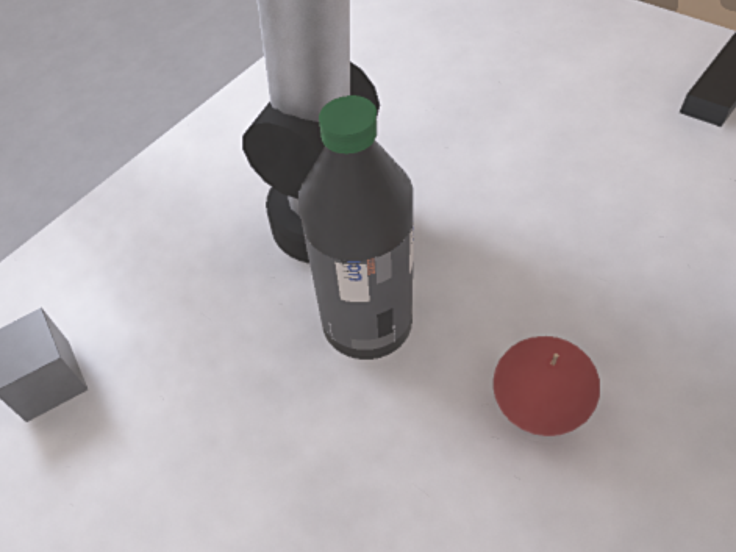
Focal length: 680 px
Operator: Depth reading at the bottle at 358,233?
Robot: Maybe 0.389 m.
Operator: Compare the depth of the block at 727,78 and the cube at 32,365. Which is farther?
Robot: The farther one is the block.
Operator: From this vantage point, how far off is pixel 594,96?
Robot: 0.653 m, roughly.
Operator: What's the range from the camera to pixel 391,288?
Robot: Looks like 0.441 m.
